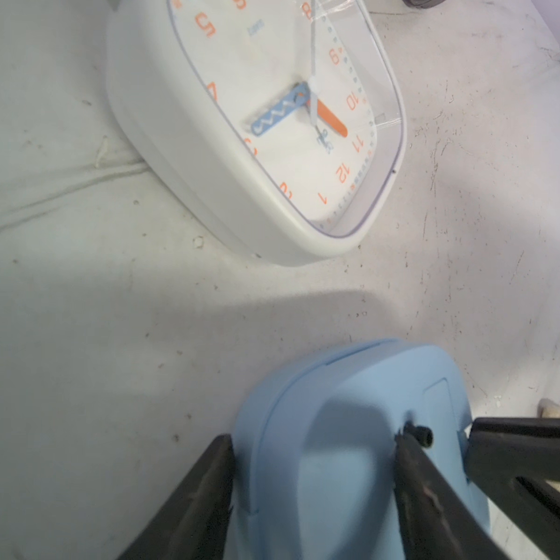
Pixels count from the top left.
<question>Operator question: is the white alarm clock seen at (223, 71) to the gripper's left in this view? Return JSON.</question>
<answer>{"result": true}</answer>
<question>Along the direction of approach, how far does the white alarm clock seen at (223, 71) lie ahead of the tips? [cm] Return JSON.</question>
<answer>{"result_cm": 4}</answer>
